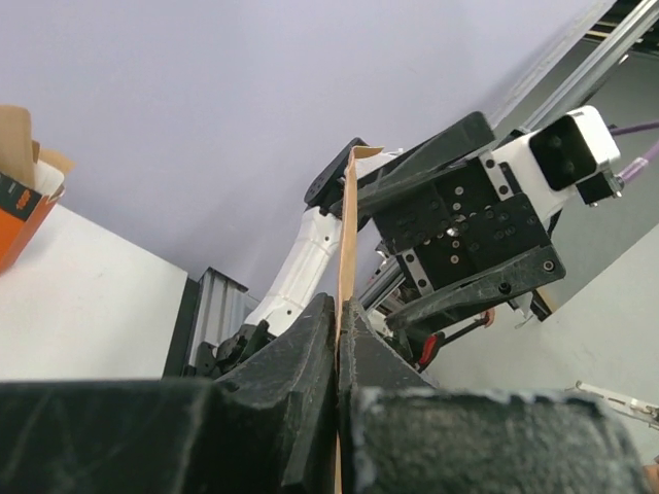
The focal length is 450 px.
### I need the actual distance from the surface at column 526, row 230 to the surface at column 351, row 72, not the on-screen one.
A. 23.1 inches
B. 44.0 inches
A

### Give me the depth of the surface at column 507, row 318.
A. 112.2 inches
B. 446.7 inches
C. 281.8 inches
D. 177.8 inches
A

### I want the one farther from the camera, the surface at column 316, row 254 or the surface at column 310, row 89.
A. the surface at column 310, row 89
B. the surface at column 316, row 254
A

